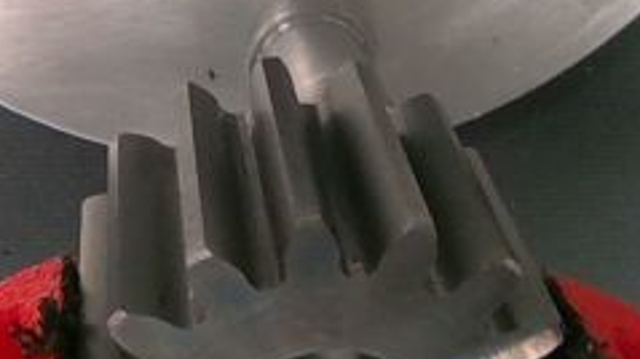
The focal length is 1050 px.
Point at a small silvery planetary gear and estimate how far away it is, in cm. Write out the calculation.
Location: (320, 312)
Endpoints: (87, 312), (555, 312)
Apparent size = 555 - 87 = 468 px
Physical size ~ 3.8 cm
Depth = focal length * physical size / apparent size = 1050 * 3.8 / 468 = 8.5 cm
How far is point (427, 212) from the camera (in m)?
0.079
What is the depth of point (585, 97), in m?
0.150
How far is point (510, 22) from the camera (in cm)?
13.7
